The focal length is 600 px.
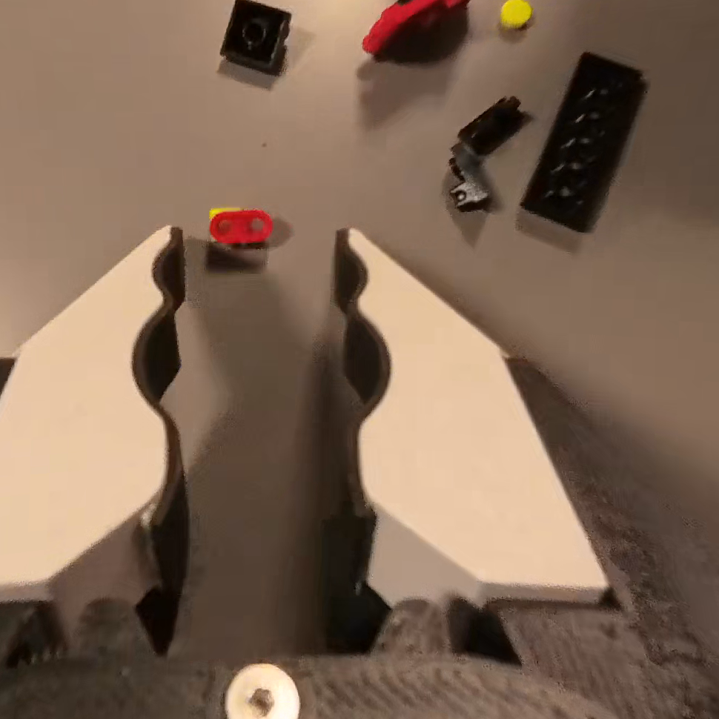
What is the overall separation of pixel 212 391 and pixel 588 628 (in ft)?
0.326

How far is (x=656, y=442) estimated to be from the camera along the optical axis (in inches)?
6.16

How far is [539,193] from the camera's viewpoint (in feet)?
0.524

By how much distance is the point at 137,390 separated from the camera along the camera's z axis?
8.4 centimetres

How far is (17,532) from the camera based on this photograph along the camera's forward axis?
6.5 cm

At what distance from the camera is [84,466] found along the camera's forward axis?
7.3 centimetres

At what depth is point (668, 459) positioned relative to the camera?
0.156 m

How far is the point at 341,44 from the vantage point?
0.532ft

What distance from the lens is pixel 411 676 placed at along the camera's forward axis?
5.7 centimetres

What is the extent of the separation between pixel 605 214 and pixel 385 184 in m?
0.057

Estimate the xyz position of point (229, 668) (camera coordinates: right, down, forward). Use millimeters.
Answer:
(-12, 27, 54)

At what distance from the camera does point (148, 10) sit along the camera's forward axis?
157 mm

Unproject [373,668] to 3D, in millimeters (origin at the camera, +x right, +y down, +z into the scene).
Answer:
(0, 27, 57)

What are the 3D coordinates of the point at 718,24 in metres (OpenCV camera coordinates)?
(0.098, -0.095, 0.176)
